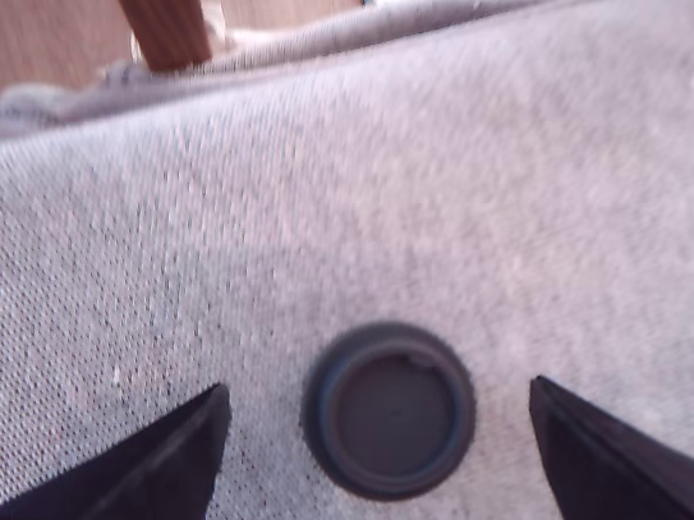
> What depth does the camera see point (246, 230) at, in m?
approximately 0.145 meters
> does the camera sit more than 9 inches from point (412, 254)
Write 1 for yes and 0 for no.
0
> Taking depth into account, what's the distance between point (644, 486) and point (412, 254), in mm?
approximately 81 millimeters
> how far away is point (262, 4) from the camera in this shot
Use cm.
approximately 79.9 centimeters
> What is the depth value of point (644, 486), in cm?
approximately 8.5 centimeters
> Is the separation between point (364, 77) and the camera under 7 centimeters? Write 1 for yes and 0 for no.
0
